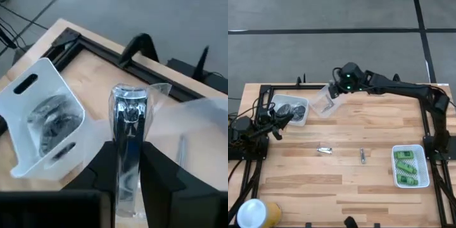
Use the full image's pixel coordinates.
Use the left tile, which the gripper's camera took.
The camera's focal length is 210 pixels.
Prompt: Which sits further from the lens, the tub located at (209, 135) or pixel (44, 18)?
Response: Pixel (44, 18)

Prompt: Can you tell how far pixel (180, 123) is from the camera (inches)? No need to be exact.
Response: 11 inches

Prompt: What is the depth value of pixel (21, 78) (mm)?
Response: 391 millimetres

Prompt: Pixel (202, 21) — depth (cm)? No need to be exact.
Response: 141 centimetres

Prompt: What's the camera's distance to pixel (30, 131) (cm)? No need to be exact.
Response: 40 centimetres

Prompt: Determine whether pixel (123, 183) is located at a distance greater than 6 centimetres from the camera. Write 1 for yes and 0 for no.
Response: 1

